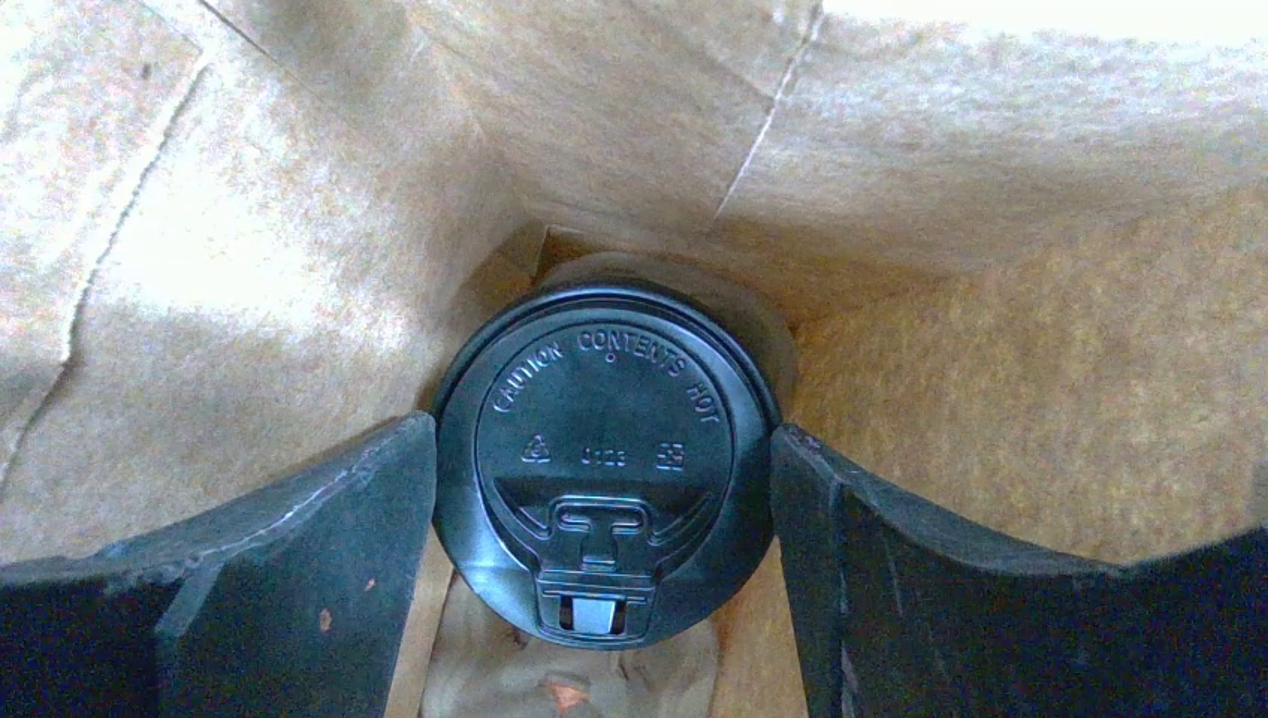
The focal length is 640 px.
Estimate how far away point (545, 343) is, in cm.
14.2
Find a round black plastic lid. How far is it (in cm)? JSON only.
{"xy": [609, 412], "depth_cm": 14.2}
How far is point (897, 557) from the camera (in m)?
0.076
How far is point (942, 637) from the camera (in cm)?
6.4
